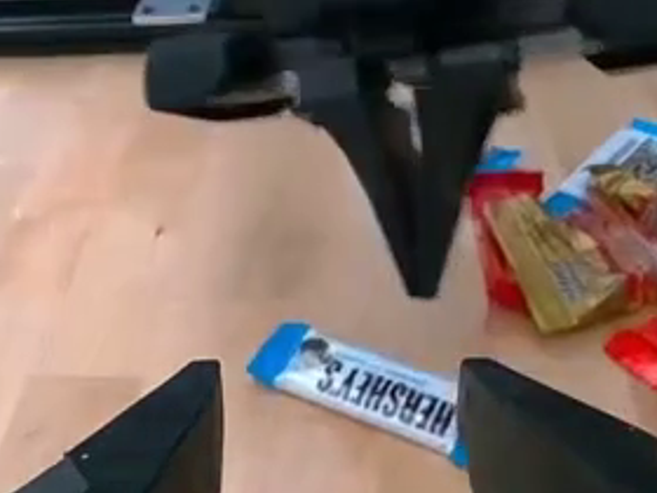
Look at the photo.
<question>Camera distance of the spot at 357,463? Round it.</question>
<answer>around 0.27 metres</answer>
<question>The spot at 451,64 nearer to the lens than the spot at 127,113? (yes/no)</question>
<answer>yes</answer>
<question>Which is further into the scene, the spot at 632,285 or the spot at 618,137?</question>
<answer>the spot at 618,137</answer>
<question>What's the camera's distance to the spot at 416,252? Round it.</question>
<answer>around 0.27 metres</answer>
